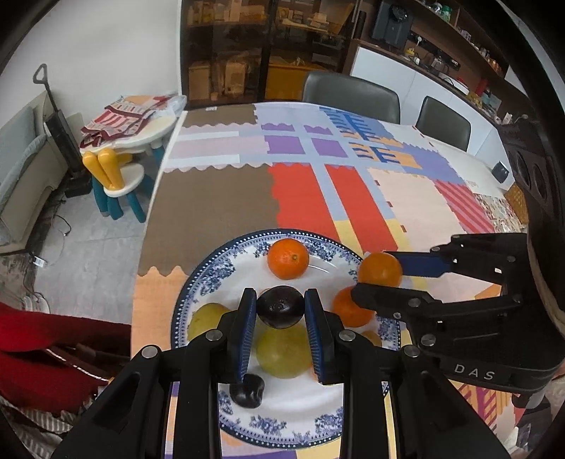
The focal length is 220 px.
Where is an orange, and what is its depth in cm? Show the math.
Position in the image: (287, 255)
Edges: (284, 238), (291, 279)
Size in pixels = sqrt((291 - 284)**2 + (279 - 238)**2) = 42 px
True size ~ 3.8 cm
Depth = focal length * true size / size in pixels = 220 * 3.8 / 42 = 19.9 cm
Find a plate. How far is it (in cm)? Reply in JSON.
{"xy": [299, 413], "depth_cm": 14.1}
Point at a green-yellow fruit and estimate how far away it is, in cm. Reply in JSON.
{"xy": [207, 317], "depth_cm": 14.3}
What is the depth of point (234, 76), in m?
0.90
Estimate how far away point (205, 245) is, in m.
0.23
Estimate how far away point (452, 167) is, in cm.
48.0
